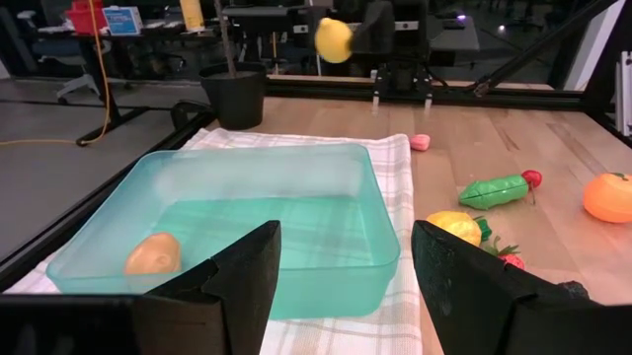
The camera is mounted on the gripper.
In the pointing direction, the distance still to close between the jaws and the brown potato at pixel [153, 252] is 13.4 cm.
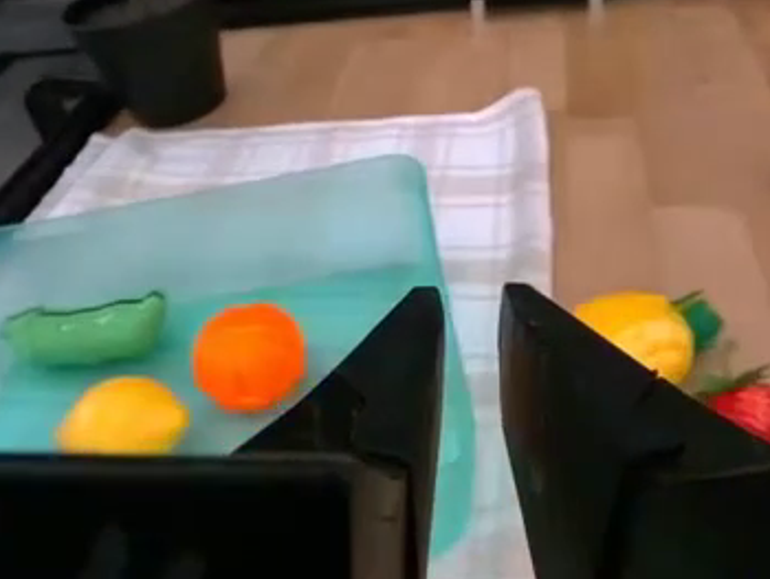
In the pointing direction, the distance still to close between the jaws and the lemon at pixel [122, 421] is 15.1 cm.
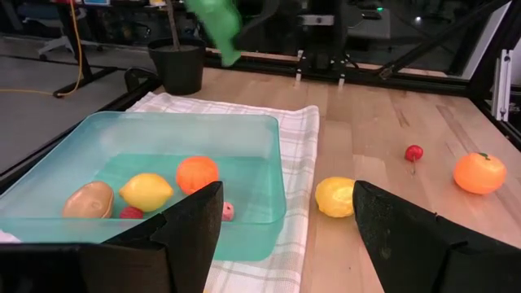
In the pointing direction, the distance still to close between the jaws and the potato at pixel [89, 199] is 13.3 cm.
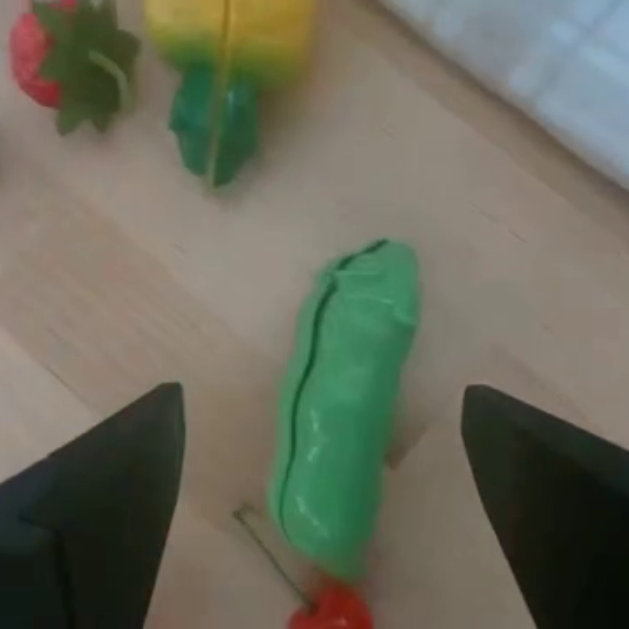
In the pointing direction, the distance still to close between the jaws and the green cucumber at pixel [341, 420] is 2.5 cm.
